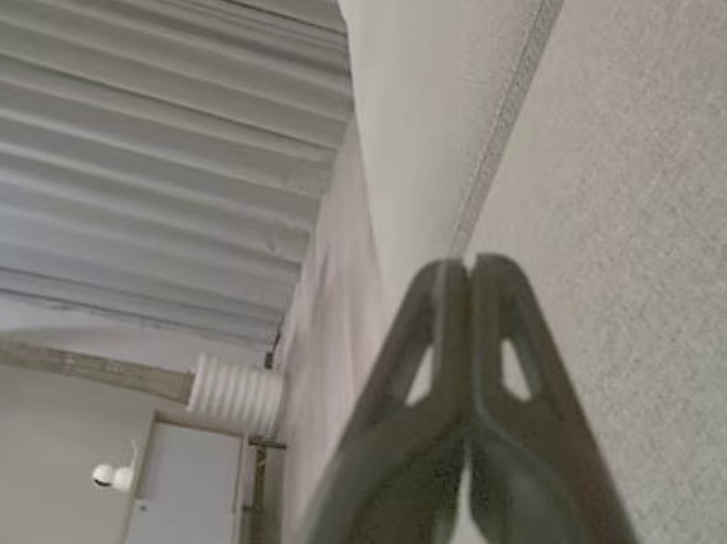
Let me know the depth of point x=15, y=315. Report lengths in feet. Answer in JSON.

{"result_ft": 13.7}

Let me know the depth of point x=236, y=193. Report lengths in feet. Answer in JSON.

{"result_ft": 13.5}

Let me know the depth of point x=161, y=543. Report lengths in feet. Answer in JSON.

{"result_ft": 9.3}

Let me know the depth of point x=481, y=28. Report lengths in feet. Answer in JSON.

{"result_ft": 2.0}

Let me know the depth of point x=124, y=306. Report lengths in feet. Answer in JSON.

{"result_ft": 14.2}

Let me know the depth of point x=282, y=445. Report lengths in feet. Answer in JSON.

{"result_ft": 11.1}

